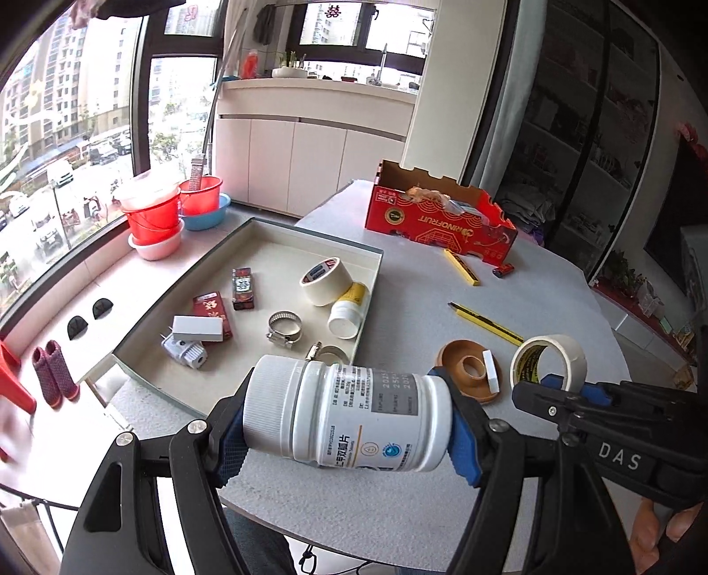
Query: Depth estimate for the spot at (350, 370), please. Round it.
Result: About 9 centimetres.
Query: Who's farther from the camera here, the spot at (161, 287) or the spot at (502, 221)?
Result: The spot at (161, 287), by depth.
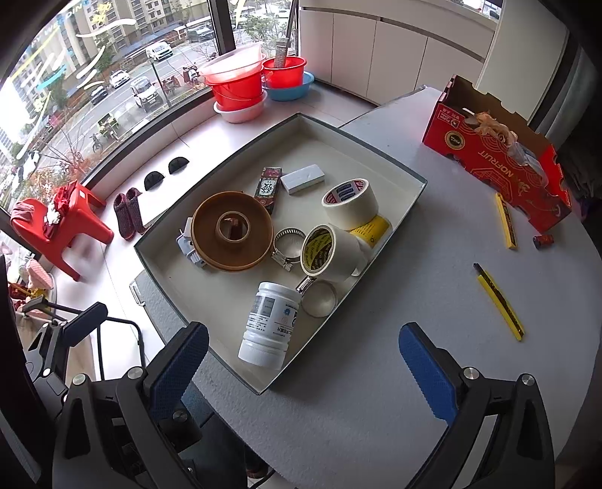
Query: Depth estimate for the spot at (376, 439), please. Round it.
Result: About 17 centimetres.
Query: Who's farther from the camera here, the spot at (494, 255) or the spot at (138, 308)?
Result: The spot at (138, 308), by depth.
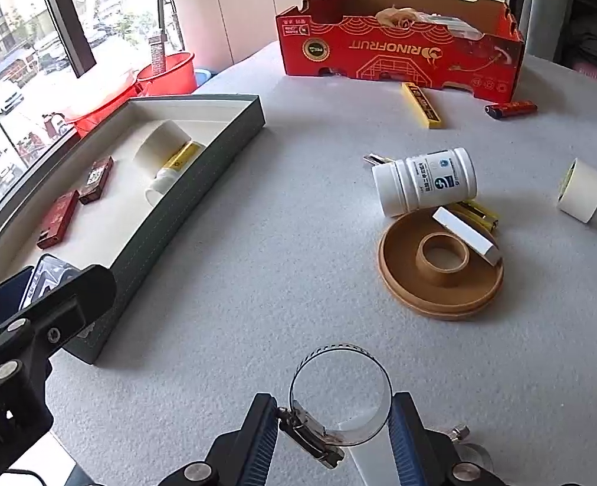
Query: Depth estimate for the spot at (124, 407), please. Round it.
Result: About 20 centimetres.
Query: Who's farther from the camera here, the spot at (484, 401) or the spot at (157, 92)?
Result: The spot at (157, 92), by depth.
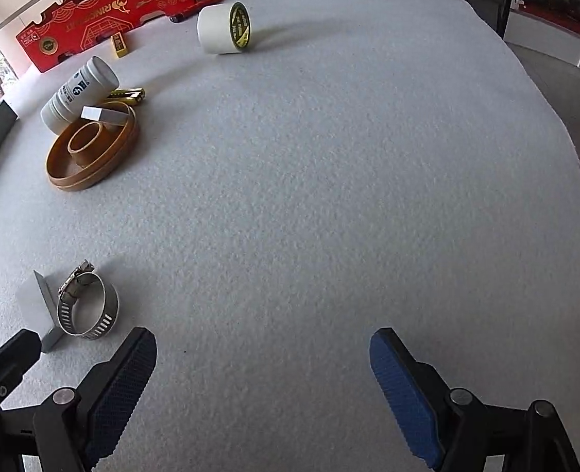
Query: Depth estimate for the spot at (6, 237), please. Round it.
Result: About 18 centimetres.
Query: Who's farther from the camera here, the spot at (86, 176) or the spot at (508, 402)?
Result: The spot at (86, 176), by depth.
